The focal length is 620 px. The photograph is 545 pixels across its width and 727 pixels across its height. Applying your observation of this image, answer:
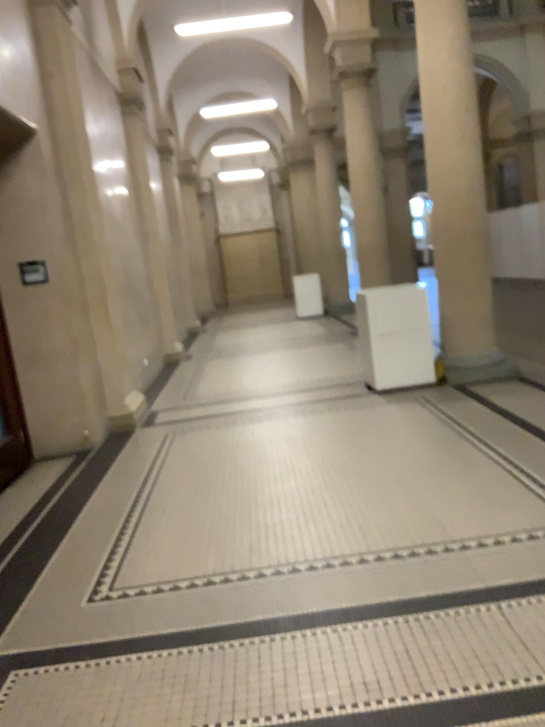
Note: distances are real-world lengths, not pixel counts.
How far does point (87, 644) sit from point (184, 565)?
2.17 feet

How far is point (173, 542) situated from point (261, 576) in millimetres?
686

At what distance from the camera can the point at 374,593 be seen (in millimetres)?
2553

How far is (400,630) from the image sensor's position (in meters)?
2.30

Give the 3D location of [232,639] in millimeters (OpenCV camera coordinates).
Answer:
(-158, 1075, 2385)

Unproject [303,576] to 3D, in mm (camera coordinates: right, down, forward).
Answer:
(136, 969, 2775)

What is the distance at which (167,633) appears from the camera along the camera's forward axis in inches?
97.7

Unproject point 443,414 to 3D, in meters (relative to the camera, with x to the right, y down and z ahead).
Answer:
(1.37, 0.43, 5.00)

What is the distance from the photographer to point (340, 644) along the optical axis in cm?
226

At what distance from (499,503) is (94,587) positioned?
2.10 meters

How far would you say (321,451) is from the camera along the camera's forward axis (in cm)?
449

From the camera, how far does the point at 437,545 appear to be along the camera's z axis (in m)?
2.88

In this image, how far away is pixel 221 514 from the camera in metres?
3.62

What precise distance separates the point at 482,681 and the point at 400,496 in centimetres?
153

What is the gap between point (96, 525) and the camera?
3.68 meters

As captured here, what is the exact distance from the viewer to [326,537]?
3.13 m
